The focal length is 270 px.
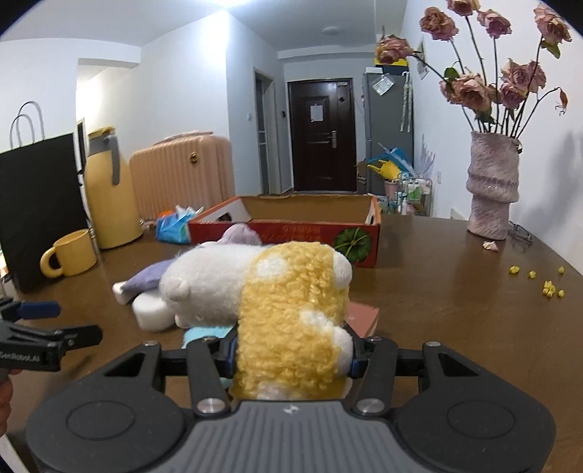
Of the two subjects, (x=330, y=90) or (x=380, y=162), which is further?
(x=330, y=90)

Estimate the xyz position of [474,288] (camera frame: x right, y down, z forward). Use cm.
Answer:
(26.6, 3.7, 33.0)

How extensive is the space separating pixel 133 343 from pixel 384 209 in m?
2.726

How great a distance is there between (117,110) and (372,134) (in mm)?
3474

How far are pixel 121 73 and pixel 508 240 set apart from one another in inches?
175.50

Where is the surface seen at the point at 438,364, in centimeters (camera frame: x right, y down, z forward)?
(4.6, 3.2, 7.3)

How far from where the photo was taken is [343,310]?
12.5cm

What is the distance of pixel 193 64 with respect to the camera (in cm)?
235.9

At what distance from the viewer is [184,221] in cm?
56.5

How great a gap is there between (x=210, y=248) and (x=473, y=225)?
0.610 meters

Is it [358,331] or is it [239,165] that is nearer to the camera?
[358,331]

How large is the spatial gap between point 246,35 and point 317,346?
3944 mm

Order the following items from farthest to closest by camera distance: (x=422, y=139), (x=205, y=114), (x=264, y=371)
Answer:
(x=205, y=114) > (x=422, y=139) > (x=264, y=371)

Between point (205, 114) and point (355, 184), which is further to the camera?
point (355, 184)

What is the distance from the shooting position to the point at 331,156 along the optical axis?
180.53 inches

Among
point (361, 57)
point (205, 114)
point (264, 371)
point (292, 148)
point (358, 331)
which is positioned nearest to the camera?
point (264, 371)

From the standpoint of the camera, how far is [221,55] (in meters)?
2.256

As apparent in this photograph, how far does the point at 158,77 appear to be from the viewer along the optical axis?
8.193 feet

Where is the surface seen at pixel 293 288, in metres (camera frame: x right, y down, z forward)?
(0.000, 0.011, 0.117)

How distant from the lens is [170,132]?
278.4cm

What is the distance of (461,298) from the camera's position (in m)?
0.312

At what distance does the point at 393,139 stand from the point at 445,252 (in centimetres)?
274.1

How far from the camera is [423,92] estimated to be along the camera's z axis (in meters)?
1.849
